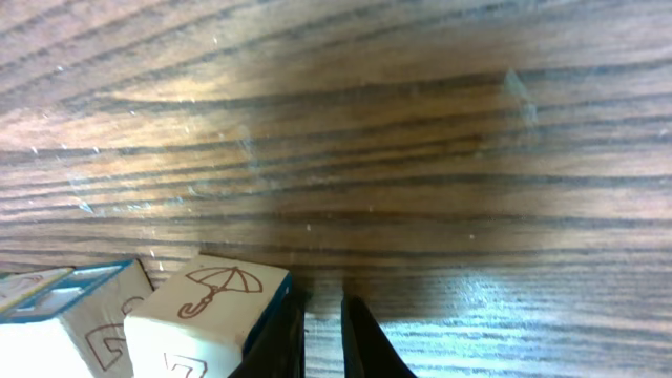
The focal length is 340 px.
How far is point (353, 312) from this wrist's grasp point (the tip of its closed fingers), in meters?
0.017

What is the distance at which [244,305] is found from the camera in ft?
0.277

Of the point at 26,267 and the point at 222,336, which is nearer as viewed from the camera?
the point at 222,336

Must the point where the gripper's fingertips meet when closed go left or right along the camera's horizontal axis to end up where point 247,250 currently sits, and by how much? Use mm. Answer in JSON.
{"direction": "left", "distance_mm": 25}

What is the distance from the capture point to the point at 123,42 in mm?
87

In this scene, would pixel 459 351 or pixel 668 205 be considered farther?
pixel 459 351

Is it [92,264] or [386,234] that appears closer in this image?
[386,234]

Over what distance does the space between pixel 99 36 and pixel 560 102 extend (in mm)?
112

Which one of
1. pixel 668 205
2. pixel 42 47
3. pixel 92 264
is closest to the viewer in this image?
pixel 668 205

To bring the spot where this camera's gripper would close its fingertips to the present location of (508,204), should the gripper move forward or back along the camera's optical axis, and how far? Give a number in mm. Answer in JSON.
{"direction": "back", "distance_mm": 17}

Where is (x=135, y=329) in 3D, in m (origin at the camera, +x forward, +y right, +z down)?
(0.080, -0.047, 0.034)

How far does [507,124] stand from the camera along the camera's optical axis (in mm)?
73

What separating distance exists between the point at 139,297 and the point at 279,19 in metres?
0.095

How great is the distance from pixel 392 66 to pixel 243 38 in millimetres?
36

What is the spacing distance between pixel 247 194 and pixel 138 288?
0.052 metres

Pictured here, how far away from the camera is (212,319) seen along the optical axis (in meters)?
0.080

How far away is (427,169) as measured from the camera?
0.080 m

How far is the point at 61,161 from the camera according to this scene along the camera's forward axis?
10.6cm

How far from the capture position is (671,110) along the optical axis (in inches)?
2.56

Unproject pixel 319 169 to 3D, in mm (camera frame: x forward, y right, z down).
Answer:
(86, -3, -5)

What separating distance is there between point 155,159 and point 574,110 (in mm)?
104

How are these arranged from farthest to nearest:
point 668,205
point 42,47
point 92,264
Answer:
point 92,264, point 42,47, point 668,205

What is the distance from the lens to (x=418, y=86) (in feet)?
0.244

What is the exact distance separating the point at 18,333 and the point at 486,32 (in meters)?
0.135

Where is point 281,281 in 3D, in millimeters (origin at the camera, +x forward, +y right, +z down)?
(94, -14, 26)

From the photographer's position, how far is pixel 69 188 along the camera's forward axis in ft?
0.357

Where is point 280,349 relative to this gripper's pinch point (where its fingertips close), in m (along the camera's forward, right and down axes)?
(-0.031, -0.010, -0.004)
